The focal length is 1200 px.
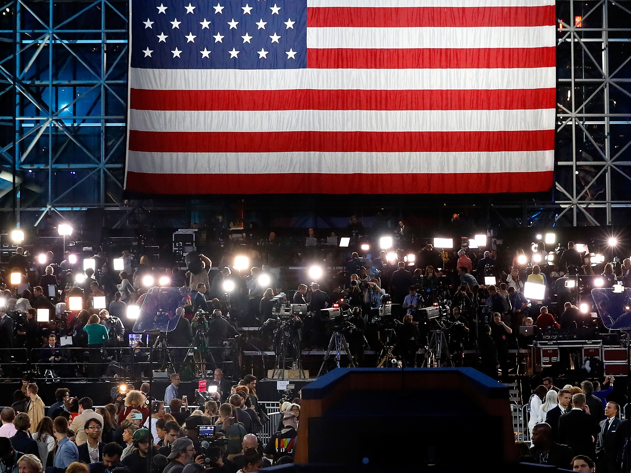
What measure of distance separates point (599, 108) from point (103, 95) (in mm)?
10702

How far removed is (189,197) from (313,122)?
3.34 meters

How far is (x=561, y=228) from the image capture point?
22.5m

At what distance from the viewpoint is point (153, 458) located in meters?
9.12

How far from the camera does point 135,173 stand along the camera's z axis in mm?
23165

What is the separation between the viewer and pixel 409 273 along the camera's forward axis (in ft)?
63.7

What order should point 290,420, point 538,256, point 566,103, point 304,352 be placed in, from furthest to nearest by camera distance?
point 566,103 > point 538,256 > point 304,352 > point 290,420

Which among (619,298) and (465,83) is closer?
(619,298)

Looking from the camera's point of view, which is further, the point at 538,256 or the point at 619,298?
the point at 538,256

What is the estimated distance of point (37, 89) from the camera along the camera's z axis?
85.1 feet

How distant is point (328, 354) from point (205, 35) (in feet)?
29.7

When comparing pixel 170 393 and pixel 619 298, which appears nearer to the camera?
pixel 170 393

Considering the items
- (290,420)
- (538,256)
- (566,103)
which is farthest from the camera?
(566,103)

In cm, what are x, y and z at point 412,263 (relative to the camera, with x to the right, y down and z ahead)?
(178, 50, 2205)

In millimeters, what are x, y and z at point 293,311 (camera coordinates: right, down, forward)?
(-317, 1109, 17785)

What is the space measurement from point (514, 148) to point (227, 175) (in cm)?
553

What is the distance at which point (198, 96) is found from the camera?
75.7ft

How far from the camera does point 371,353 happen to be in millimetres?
16951

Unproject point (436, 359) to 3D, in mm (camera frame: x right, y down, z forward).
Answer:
(1640, 1662, 16232)

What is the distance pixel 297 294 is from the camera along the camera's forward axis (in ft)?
59.4

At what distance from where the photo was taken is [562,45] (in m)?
25.4

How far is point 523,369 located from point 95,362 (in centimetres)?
606

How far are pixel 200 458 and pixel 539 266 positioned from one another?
1268 centimetres
